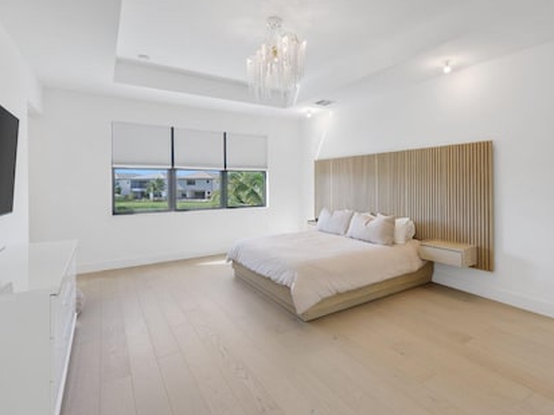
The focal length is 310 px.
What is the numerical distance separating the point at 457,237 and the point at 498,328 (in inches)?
46.1

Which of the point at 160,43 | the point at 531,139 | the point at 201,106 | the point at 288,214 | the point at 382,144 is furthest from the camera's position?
the point at 288,214

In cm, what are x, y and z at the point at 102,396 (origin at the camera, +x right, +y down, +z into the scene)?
(-104, 115, 224)

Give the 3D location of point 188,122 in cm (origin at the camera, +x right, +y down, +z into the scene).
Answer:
(-144, -148, 553)

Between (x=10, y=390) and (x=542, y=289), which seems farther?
(x=542, y=289)

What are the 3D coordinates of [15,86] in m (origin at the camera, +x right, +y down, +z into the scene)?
(-2.40, -1.16, 3.22)

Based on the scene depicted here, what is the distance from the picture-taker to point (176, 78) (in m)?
4.62

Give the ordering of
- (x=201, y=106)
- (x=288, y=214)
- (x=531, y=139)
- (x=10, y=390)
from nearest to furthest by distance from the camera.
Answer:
(x=10, y=390) < (x=531, y=139) < (x=201, y=106) < (x=288, y=214)

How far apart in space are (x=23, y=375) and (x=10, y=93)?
2.46 m

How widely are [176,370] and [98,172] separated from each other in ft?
11.9

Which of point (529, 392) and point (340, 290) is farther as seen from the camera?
point (340, 290)

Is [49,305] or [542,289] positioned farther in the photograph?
[542,289]

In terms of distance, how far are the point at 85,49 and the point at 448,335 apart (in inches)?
171

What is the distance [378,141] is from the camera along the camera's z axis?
4.68 meters

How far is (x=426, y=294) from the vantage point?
3610 millimetres

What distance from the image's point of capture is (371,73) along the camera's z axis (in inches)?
141

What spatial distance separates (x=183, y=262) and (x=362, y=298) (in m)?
3.19

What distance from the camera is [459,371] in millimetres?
2155

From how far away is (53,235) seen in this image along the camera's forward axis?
15.9ft

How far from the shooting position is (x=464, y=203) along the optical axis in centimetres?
348

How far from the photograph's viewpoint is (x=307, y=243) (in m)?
4.13

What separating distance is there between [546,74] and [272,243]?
3.53 m

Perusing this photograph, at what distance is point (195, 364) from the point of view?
251 centimetres
